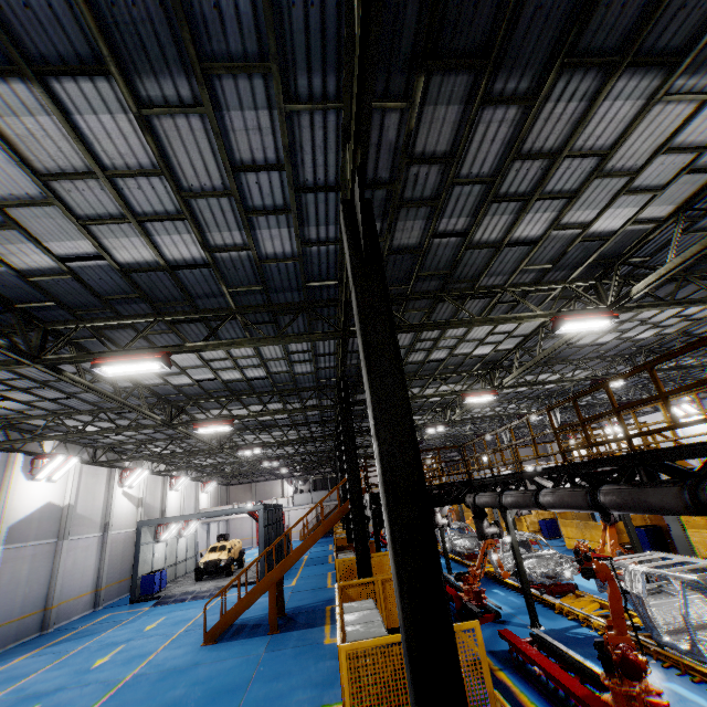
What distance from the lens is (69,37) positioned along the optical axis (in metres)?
3.94

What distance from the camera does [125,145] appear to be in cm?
512

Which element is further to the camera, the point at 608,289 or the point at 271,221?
the point at 608,289

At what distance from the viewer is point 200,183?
231 inches

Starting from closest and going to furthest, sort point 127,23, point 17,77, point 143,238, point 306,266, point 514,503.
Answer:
point 127,23 → point 17,77 → point 143,238 → point 306,266 → point 514,503

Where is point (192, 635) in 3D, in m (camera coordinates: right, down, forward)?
(-6.23, 10.95, 13.71)

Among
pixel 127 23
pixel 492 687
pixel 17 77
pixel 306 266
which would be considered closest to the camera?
pixel 127 23

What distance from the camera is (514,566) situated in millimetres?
13242

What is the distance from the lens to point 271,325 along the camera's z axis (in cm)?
1066

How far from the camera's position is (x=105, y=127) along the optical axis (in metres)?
4.87

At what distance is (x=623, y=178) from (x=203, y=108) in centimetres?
766

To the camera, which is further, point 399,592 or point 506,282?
point 506,282

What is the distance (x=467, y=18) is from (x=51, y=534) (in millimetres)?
25544

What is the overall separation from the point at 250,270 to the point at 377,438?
5780 mm

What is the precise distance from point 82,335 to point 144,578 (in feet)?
63.8

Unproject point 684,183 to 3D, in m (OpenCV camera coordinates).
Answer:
(6.85, -3.51, 7.32)

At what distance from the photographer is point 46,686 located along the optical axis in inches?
425

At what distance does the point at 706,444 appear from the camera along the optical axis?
5.07 meters

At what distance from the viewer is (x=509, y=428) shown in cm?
1039

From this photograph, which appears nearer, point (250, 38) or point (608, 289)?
point (250, 38)

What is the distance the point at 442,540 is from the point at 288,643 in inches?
366

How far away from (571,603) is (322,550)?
26719mm

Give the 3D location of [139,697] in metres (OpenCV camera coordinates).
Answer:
(-5.61, 9.03, 9.27)
